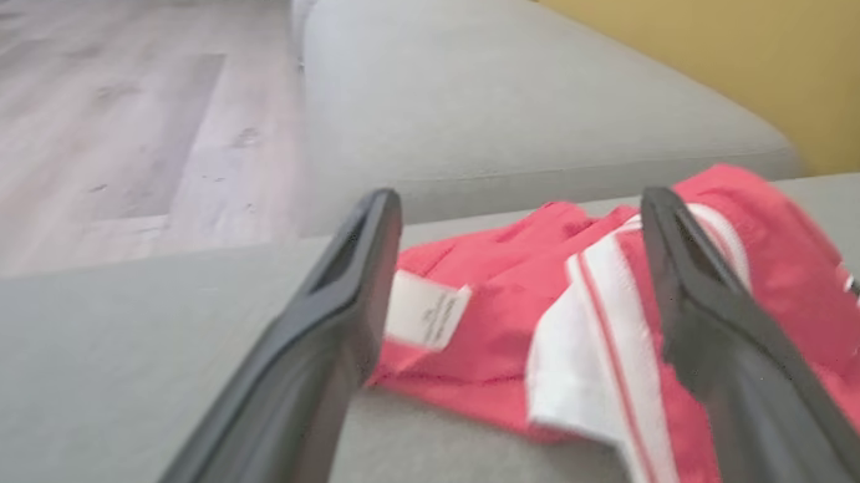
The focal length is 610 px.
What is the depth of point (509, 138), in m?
0.633
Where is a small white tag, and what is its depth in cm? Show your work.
Pixel: (425, 304)
Edges: (417, 345), (433, 282)
Size in pixels = sqrt((433 - 417)^2 + (345 - 282)^2) = 65 px
Real size ≈ 2.6 cm
Distance = focal length * real size / size in pixels = 610 * 2.6 / 65 = 24.4 cm
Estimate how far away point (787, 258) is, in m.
0.230
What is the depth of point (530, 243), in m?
0.357
